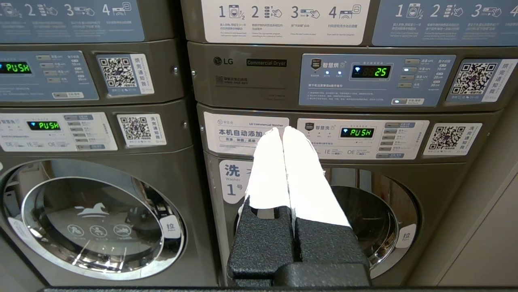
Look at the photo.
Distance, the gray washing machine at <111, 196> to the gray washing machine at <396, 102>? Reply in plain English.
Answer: Measured point to point, the gray washing machine at <111, 196> and the gray washing machine at <396, 102> are 30.3in apart.
